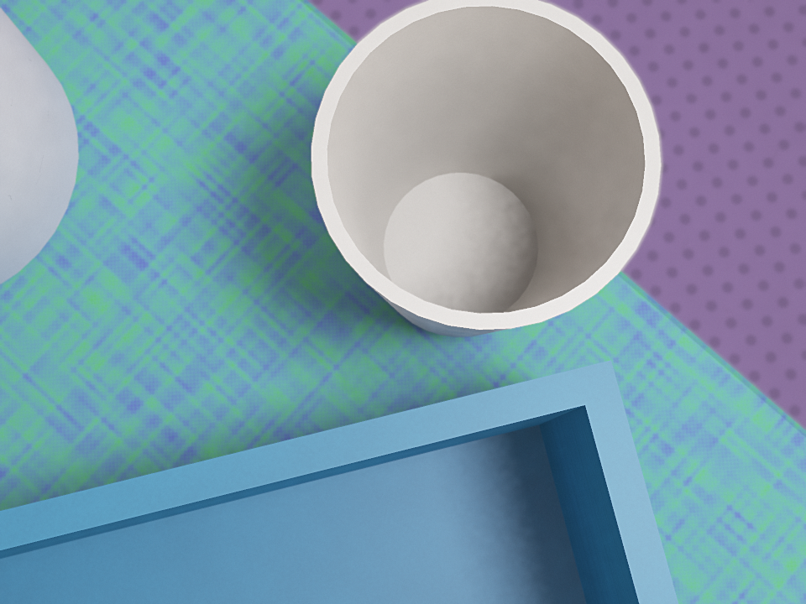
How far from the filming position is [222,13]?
12.34 inches

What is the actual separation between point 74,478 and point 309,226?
0.292 feet

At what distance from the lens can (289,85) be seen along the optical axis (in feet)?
1.018

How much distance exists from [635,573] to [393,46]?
11.2 centimetres

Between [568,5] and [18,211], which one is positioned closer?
[18,211]

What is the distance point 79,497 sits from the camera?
0.717 ft

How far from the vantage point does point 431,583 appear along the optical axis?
0.941ft

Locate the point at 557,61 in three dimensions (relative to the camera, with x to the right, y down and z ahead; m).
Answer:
(0.032, -0.049, 0.233)

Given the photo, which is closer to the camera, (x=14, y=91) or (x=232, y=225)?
(x=14, y=91)

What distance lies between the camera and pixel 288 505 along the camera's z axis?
28.9 centimetres

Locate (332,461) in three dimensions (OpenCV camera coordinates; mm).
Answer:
(-13, 31, 220)

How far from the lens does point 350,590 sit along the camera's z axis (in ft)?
0.939

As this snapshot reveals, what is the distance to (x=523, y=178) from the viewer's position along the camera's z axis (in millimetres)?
290

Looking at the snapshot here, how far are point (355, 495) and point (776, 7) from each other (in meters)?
0.967

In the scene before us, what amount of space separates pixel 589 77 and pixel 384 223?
0.082m

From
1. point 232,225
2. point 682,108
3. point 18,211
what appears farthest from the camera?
point 682,108

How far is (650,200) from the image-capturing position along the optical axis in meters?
0.216
